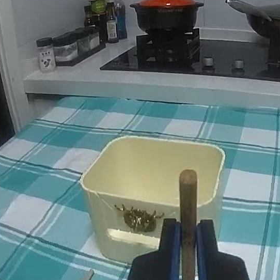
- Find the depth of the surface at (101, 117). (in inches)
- Around 32 inches
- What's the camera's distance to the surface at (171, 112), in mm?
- Around 790 millimetres
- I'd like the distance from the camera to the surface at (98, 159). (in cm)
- Around 42 centimetres
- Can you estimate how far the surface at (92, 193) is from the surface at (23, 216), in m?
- Around 0.22 metres
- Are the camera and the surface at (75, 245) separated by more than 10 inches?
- Yes
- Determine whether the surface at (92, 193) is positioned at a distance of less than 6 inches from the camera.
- No
